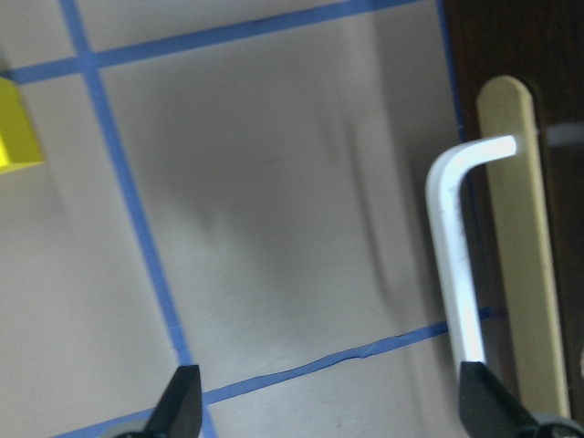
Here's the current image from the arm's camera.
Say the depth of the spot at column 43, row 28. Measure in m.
From the viewpoint of this photo, the spot at column 43, row 28 is 0.258 metres away.

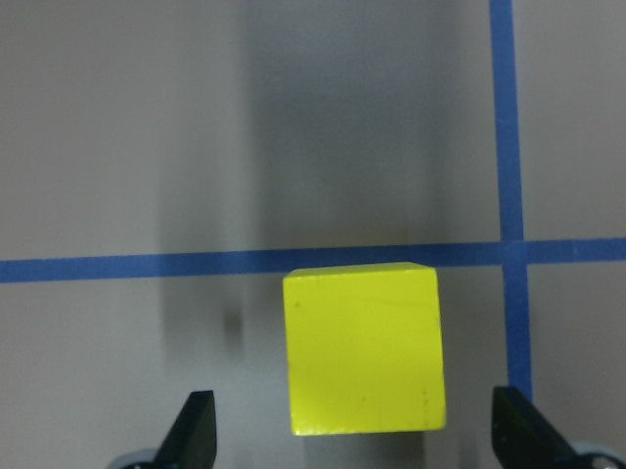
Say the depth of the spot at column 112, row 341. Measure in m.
From the viewpoint of this photo, the spot at column 112, row 341 is 0.195 metres away.

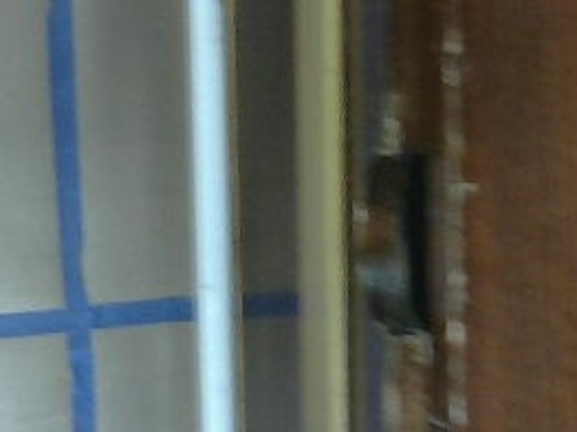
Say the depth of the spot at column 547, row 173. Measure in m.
From the viewpoint of this photo, the spot at column 547, row 173 is 0.215 metres away.

